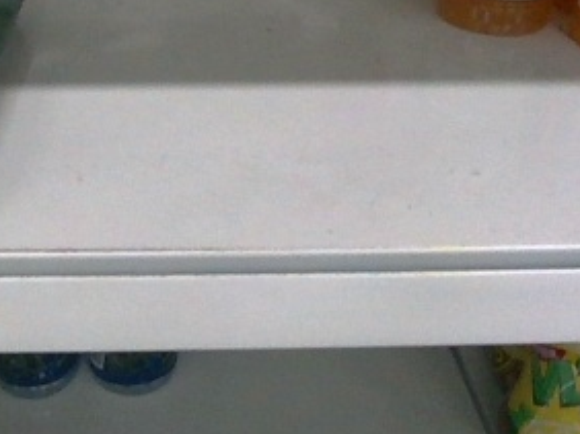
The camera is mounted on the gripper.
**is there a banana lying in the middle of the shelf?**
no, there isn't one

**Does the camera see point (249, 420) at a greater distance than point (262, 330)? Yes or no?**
Yes.

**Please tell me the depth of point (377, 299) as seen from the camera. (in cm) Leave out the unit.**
31.3

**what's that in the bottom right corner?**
it looks like a shiny yellow package with some green lettering on it.

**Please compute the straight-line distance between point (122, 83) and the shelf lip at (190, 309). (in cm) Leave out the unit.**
16.3

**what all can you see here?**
a white shelf with an orange container on it, part of something greenish at the top left, two blue-bottomed containers below and a yellow package.

